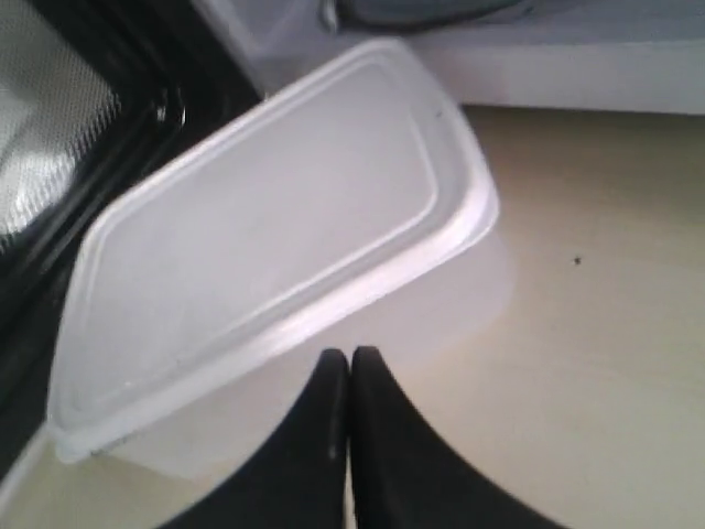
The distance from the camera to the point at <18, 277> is 28.2 cm.
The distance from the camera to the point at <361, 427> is 8.6 cm.
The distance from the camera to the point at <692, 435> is 15.2 cm.
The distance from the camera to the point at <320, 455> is 7.5 cm.
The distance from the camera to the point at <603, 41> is 18.9 cm.
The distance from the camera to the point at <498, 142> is 25.4 cm.
